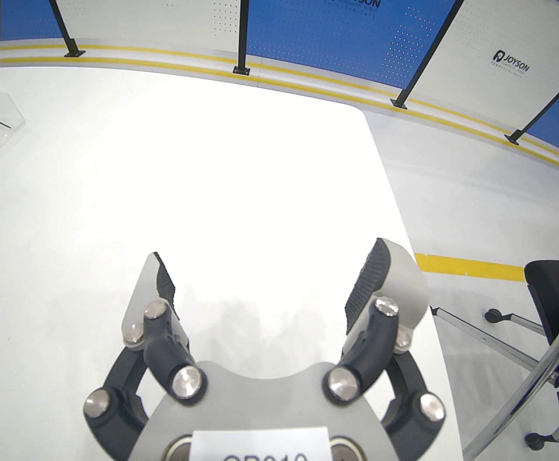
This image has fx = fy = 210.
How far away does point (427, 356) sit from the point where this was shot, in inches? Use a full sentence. The distance from the camera to point (427, 356) is 7.1 in.
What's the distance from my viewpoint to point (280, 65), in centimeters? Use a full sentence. Relative to the camera, point (280, 65) sits at a depth of 178.7 cm.
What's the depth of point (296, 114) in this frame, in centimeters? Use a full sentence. The estimated depth of point (296, 114) from the camera is 36.9 cm.
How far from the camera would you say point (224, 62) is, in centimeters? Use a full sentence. In this image, the depth of point (224, 62) is roughly 177.2 cm.
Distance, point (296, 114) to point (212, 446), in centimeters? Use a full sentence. Measured point to point, point (296, 114) and point (212, 446) are 41.7 cm apart.
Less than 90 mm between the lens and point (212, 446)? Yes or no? yes
